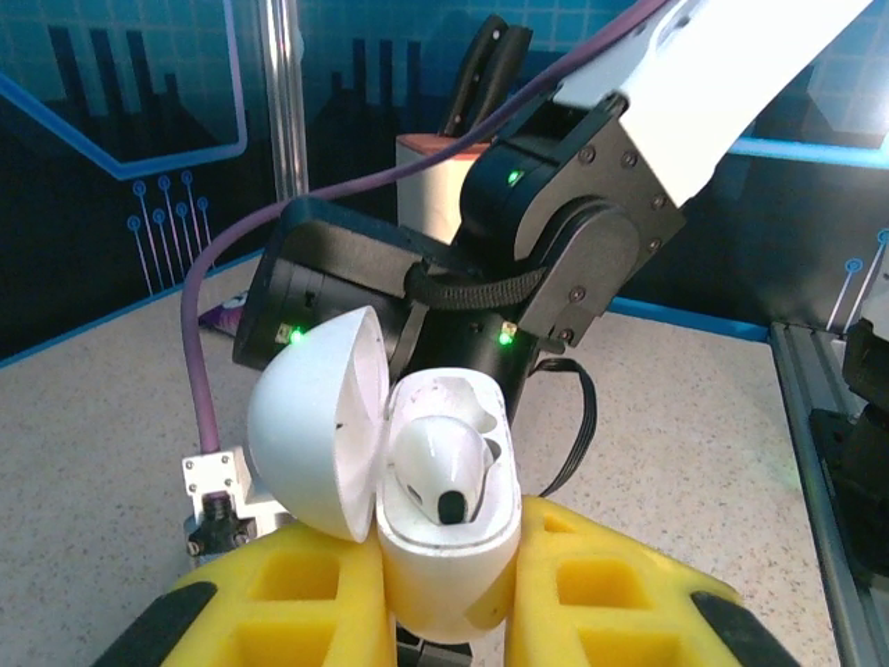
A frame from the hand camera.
breadth of the lid seen at (313, 418): 0.8 inches
depth of the white charging case seen at (442, 557): 2.6 inches
